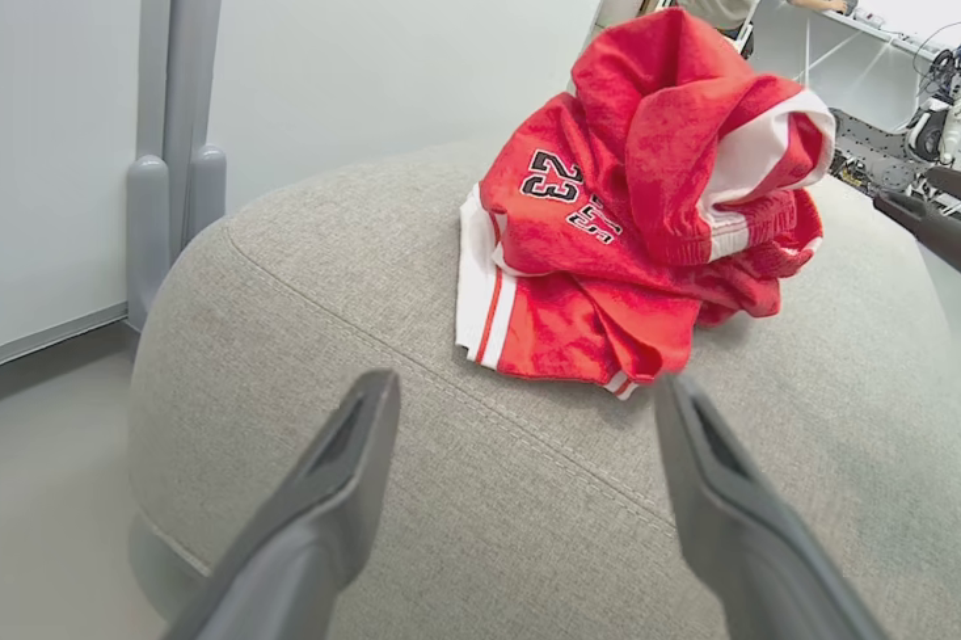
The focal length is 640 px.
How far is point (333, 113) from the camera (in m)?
0.799
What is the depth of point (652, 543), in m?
0.296
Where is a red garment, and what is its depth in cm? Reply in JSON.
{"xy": [639, 211], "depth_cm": 32.6}
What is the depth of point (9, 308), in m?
0.548
